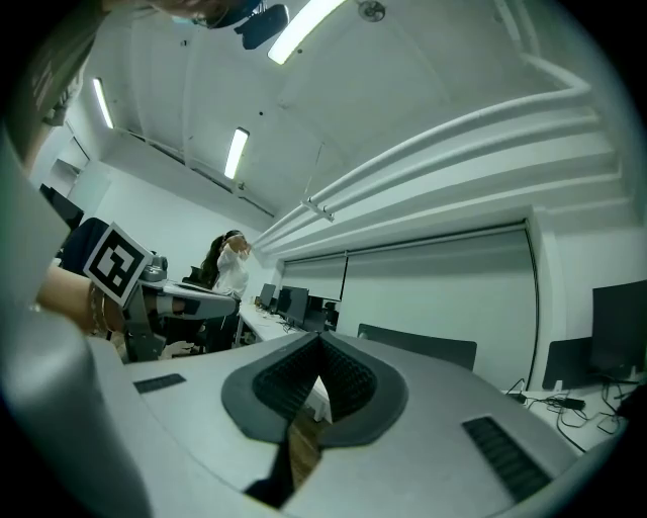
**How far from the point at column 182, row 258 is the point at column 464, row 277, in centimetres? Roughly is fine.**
Approx. 440 centimetres

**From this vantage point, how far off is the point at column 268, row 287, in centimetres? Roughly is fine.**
Approx. 264 centimetres

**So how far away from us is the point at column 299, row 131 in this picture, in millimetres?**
Approx. 1867 millimetres

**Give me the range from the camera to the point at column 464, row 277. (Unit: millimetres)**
Approx. 884 millimetres

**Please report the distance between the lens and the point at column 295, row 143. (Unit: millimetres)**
Approx. 2075 millimetres

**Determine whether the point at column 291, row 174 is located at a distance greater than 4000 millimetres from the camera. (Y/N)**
N

